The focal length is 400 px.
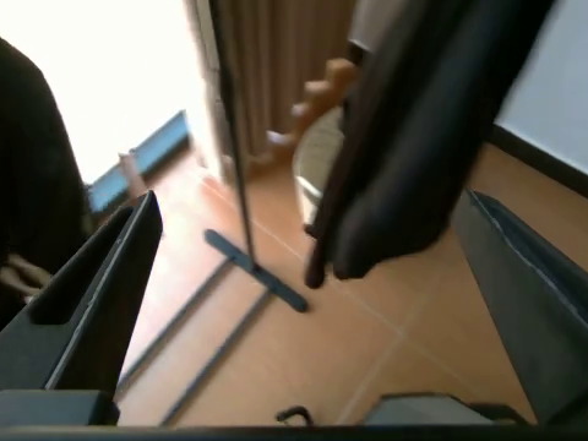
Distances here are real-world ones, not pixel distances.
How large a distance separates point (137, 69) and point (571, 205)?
1.546m

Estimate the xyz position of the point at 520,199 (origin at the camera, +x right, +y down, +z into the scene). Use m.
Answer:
(0.809, -0.078, 1.463)

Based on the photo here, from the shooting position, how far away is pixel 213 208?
1362 mm

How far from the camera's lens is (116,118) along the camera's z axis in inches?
48.77

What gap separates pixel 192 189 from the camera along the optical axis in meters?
1.389

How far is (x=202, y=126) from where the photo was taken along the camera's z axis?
45.74 inches

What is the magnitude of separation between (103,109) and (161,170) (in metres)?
0.292

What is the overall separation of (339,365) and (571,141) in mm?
1071

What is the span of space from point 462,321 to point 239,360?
0.692 m

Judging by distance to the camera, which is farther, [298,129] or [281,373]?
[298,129]

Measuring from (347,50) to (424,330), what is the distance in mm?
1128

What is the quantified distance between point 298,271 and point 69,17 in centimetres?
92.4

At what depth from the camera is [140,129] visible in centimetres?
134.6

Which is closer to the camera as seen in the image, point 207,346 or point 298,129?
point 207,346

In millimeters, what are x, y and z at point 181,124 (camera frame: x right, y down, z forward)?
(-400, -342, 1410)

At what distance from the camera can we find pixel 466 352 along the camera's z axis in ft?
3.978

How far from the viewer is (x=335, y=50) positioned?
1.569m

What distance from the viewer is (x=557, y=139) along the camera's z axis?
138.9 centimetres

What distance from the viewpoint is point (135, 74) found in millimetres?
1201

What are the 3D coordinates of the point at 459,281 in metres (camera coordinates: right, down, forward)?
(0.533, 0.195, 1.311)

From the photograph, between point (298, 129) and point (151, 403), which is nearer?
point (151, 403)
